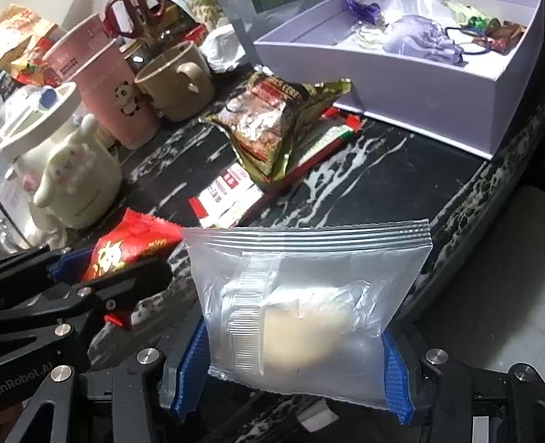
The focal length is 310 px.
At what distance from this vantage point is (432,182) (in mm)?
168

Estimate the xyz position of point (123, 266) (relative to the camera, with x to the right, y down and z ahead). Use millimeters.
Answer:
(-74, 23, 141)

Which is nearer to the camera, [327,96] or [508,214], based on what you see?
[327,96]

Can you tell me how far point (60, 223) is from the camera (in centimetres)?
32.4

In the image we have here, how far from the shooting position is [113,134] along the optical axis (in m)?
0.352

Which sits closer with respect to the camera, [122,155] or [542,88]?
[542,88]

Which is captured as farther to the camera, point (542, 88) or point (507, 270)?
point (507, 270)

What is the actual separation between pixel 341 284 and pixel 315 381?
3.3cm

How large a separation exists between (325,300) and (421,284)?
0.083m

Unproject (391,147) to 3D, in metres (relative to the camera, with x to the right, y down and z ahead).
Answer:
(0.080, -0.050, 0.198)

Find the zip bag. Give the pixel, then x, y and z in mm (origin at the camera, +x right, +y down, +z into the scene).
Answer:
[304,297], at (9, 23, 92)

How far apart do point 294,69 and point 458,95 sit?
147mm

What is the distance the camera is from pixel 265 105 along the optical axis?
0.195m

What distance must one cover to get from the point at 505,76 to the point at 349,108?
129 millimetres

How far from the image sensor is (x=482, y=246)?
0.377 meters

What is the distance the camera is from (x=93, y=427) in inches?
2.50

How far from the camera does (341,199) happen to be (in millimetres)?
190

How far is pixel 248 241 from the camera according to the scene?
10.0 centimetres
